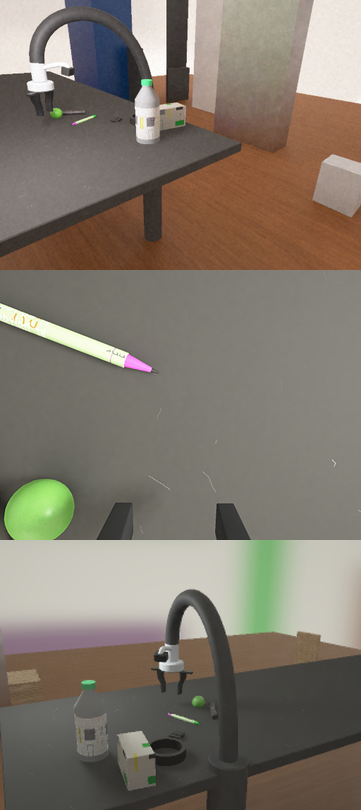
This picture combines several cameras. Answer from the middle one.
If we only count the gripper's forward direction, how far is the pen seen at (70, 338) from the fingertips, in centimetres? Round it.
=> 3 centimetres
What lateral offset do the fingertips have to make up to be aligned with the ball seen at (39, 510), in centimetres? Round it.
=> left by 8 centimetres
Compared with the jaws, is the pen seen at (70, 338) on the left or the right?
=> left
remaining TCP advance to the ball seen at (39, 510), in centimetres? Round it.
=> 1 centimetre
